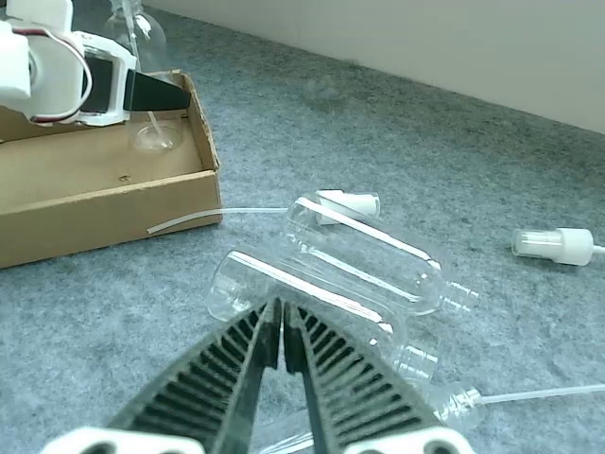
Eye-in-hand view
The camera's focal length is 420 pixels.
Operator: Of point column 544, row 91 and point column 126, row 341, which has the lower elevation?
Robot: point column 126, row 341
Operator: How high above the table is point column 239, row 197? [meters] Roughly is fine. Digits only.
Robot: 0.00
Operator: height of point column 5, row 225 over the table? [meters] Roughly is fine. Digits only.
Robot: 0.03
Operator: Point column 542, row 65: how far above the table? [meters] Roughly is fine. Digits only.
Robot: 0.04
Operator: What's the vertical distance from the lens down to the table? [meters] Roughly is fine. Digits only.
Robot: 0.20
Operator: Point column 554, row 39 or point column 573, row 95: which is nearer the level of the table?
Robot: point column 573, row 95
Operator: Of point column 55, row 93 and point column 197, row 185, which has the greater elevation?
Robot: point column 55, row 93
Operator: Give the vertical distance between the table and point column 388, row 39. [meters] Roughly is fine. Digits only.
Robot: 0.03
